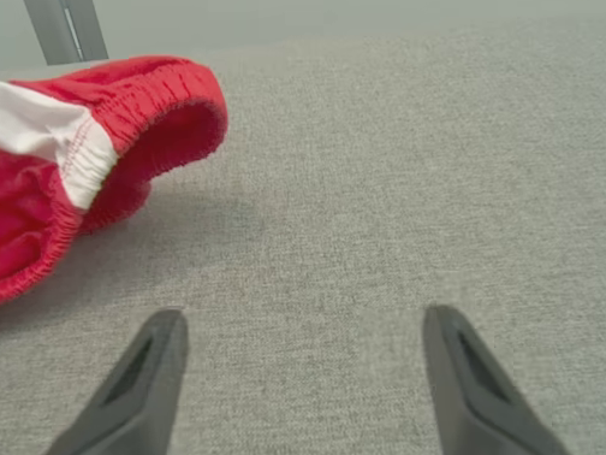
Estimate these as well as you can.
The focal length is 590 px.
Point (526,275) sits 8.0 in from the camera.
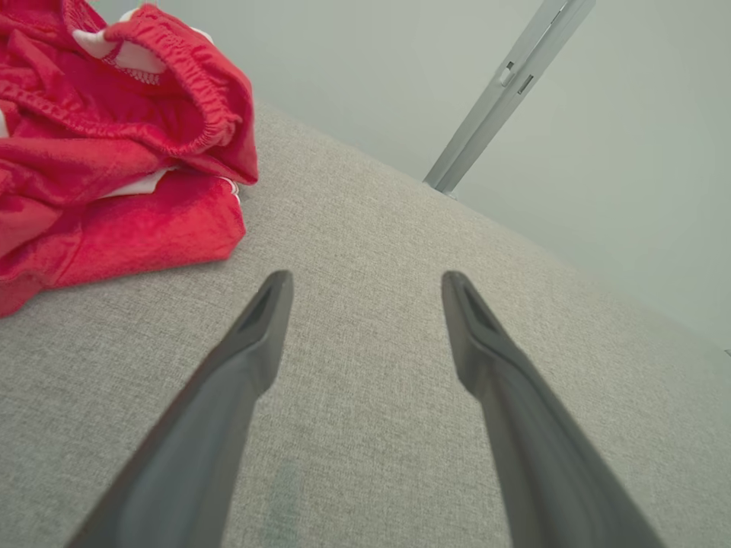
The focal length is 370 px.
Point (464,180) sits 30.1 in from the camera.
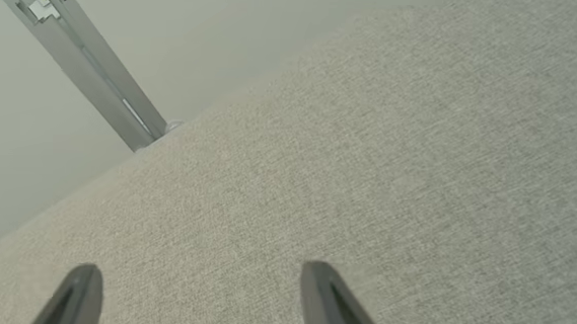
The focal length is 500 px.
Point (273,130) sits 13.4 in from the camera.
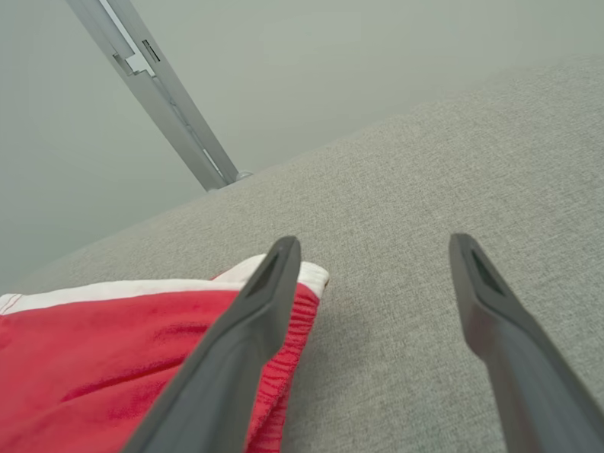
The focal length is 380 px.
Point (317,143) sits 27.6 in from the camera.
